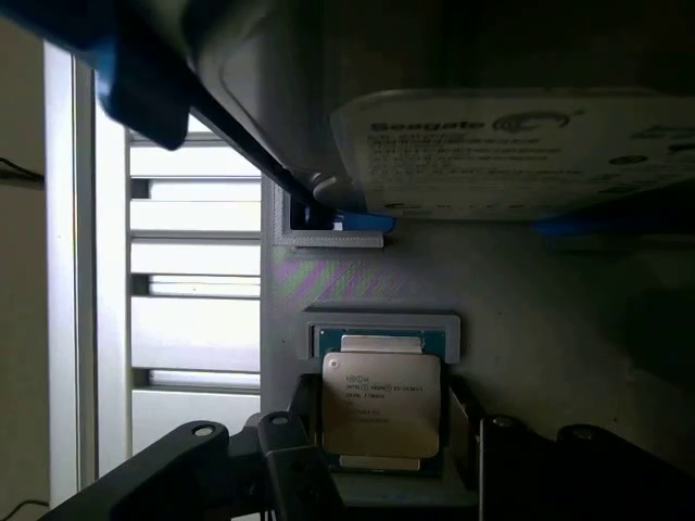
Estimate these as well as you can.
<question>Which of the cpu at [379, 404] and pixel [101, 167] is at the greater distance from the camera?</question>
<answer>pixel [101, 167]</answer>
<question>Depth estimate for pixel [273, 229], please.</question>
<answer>~6 inches</answer>
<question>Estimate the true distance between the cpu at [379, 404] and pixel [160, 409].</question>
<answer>~4 inches</answer>
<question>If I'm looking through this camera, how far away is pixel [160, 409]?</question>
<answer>~7 inches</answer>
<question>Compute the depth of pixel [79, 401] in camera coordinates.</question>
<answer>~7 inches</answer>
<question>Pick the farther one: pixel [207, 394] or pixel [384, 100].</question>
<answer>pixel [207, 394]</answer>
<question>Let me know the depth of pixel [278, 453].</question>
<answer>~4 inches</answer>
